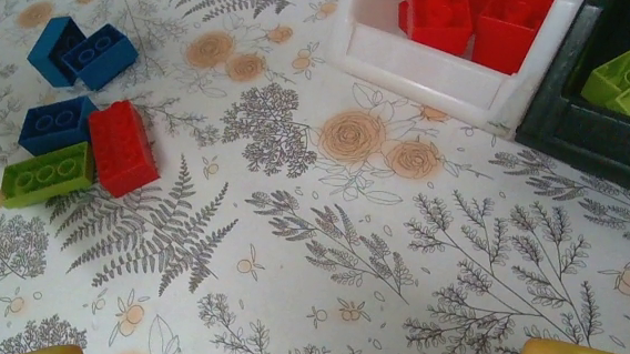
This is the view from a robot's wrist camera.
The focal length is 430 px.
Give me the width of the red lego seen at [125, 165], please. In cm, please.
My estimate is 3.5 cm.

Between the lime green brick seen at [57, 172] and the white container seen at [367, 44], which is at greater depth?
That's the lime green brick.

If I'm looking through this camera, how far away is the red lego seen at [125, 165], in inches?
I'd say 10.7 in.

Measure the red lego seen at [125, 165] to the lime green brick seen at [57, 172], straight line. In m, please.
Somewhere around 0.061 m.

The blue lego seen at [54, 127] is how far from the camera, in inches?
12.1 in from the camera.

